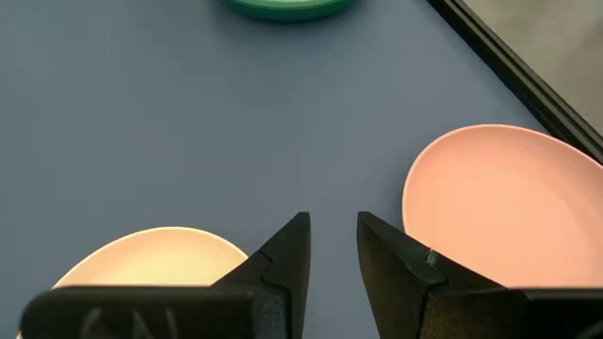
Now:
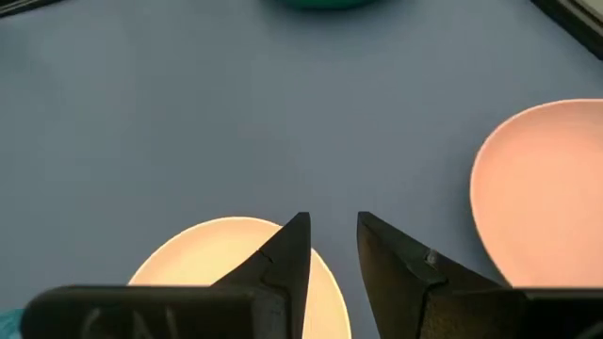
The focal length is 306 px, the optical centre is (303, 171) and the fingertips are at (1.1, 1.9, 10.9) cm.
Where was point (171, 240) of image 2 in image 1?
[102, 247]
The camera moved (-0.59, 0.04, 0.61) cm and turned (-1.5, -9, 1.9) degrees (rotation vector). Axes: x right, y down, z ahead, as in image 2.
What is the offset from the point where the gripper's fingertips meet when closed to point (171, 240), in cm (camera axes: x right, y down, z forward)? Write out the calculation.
In image 1: (102, 247)
Lens distortion: small
Corrected for the turn = (102, 247) rotated by (1.5, 9, -1.9) degrees = (168, 238)
Shift in x = 168 - 171 = -3 px, too small to triangulate
Depth ≈ 25.4 cm
Right of the camera = (x - centre x) · depth / focal length = (171 - 303) · 25.4 / 306 = -11.0 cm
Down from the camera = (y - centre y) · depth / focal length = (240 - 171) · 25.4 / 306 = 5.7 cm
From the fingertips = (right, down, depth) - fingertips = (-11.0, 5.7, 25.4) - (1.1, 1.9, 10.9) = (-12.1, 3.8, 14.5) cm
Would closing now pinch that exact spot? no
